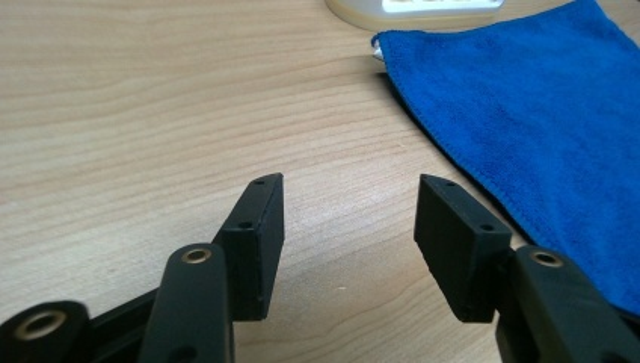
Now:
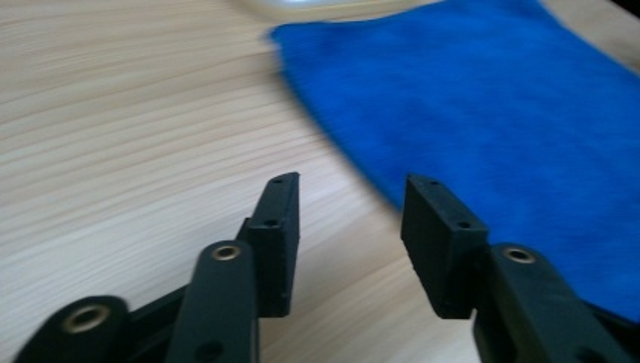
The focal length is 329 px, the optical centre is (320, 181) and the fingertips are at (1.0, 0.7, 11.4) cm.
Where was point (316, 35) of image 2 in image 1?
[414, 42]
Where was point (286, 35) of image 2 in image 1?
[388, 40]
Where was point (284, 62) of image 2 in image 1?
[387, 64]
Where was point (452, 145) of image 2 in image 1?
[539, 148]
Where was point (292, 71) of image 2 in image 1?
[394, 72]
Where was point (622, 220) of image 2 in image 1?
out of view
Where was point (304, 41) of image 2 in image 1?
[404, 47]
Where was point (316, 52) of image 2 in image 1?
[415, 57]
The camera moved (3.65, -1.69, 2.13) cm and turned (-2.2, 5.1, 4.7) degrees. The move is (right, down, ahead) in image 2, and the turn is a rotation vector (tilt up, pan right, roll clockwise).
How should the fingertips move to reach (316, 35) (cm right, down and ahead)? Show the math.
Same point in image 1: (414, 42)
Lens distortion: small
Corrected for the turn = (414, 42) rotated by (2.2, -5.1, -4.7) degrees = (372, 24)
Shift in x = 372 - 316 = 56 px
Pixels from centre = 372 - 320 = 52 px
Depth = (focal length * move right - pixels from centre * move ahead) / shift = (329 * 3.65 - 52 * 2.13) / 56 = (1200.85 - 110.76) / 56 = 1090.09 / 56 = 19.5 cm
Right of the camera = (x - centre x) * depth / focal length = (316 - 320) * 19.5 / 329 = -0.2 cm
Down from the camera = (y - centre y) * depth / focal length = (35 - 181) * 19.5 / 329 = -8.7 cm
From the fingertips = (right, down, depth) - fingertips = (-0.2, -8.7, 19.5) - (1.0, 0.7, 11.4) = (-1.2, -9.4, 8.1) cm
Would the fingertips close on that exact spot? no
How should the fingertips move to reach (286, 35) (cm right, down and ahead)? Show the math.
Same point in image 1: (388, 40)
Lens distortion: small
Corrected for the turn = (388, 40) rotated by (2.2, -5.1, -4.7) degrees = (347, 23)
Shift in x = 347 - 286 = 61 px
Pixels from centre = 347 - 320 = 27 px
Depth = (focal length * move right - pixels from centre * move ahead) / shift = (329 * 3.65 - 27 * 2.13) / 61 = (1200.85 - 57.51) / 61 = 1143.34 / 61 = 18.7 cm
Right of the camera = (x - centre x) * depth / focal length = (286 - 320) * 18.7 / 329 = -1.9 cm
Down from the camera = (y - centre y) * depth / focal length = (35 - 181) * 18.7 / 329 = -8.3 cm
From the fingertips = (right, down, depth) - fingertips = (-1.9, -8.3, 18.7) - (1.0, 0.7, 11.4) = (-2.9, -9.0, 7.3) cm
Would the fingertips close on that exact spot? no
